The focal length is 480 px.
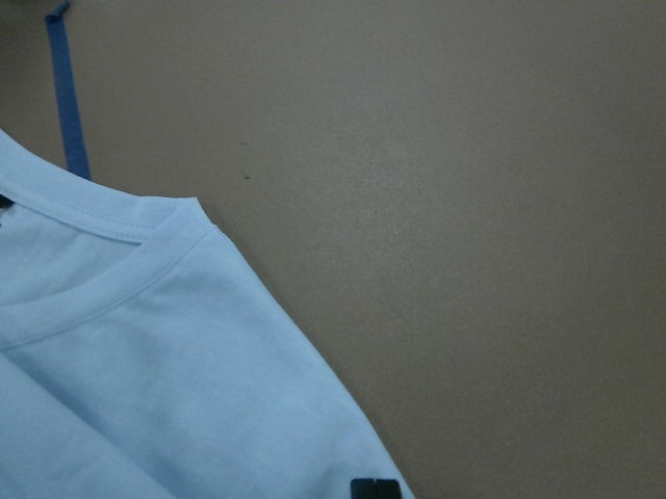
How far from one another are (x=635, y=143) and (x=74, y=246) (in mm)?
266

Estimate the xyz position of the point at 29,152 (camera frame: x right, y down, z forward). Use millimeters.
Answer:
(-152, -48, 239)

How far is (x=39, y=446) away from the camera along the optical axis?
0.166 metres

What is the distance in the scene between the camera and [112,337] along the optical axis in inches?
7.53

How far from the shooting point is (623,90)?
0.251 metres

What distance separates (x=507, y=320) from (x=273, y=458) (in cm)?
10.3

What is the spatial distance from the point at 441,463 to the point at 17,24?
332mm

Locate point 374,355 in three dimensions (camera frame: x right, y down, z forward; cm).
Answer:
(1.5, 4.1, 18.6)

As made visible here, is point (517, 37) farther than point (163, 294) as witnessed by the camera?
Yes

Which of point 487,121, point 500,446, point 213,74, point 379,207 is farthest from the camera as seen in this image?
point 213,74

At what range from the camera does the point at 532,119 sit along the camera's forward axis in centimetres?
24.3

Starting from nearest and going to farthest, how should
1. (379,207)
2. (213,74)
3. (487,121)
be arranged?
(379,207) → (487,121) → (213,74)

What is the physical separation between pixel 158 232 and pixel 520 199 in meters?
0.163

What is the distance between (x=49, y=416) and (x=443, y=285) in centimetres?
15.6

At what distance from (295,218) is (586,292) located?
0.415 ft

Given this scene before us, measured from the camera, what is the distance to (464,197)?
221mm

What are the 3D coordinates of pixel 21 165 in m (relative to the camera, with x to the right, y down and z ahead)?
(-0.153, -0.040, 0.234)

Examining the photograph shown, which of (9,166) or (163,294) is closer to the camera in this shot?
(163,294)

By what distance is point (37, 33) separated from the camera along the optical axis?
28.3 cm

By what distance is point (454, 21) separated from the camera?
281 millimetres

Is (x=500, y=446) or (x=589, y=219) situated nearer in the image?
(x=500, y=446)

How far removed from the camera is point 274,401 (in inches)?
6.94

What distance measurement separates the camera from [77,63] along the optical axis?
0.886ft
